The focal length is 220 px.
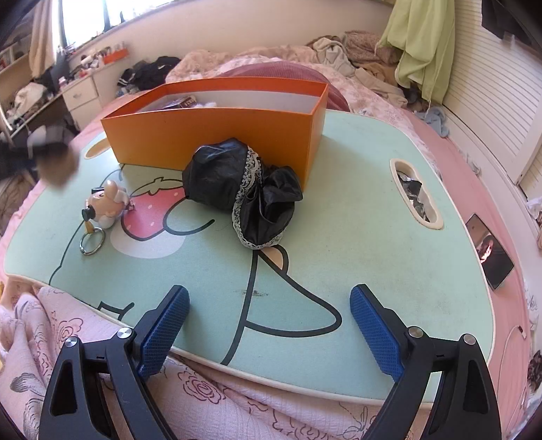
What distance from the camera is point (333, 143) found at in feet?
0.843

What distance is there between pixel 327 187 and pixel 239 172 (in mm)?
95

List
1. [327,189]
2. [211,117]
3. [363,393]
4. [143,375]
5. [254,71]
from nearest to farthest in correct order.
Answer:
1. [143,375]
2. [363,393]
3. [211,117]
4. [327,189]
5. [254,71]

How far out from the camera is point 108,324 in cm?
10.7

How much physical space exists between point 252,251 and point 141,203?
127mm

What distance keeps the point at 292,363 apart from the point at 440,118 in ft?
3.783

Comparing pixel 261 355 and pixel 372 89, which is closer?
pixel 261 355

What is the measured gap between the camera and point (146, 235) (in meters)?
0.163

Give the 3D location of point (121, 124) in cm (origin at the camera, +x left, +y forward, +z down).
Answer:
(17.1, 18.8, -11.2)

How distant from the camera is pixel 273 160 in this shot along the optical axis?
17.7 cm

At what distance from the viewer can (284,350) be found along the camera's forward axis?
0.354ft

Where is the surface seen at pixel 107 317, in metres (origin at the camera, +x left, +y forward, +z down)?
(0.119, 0.111, 0.069)

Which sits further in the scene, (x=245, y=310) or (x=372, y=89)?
(x=372, y=89)

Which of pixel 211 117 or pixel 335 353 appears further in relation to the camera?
pixel 211 117

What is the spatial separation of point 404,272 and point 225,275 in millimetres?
132

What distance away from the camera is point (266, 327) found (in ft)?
0.386

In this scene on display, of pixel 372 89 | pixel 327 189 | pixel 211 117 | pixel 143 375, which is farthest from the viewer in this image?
pixel 372 89

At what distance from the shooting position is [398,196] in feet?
0.639

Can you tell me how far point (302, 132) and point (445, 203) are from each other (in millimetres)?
188

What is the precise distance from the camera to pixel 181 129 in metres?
0.177

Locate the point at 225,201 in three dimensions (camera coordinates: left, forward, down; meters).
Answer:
(0.033, 0.152, -0.013)

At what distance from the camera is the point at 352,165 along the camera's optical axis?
226 mm

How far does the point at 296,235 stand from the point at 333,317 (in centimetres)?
6.7
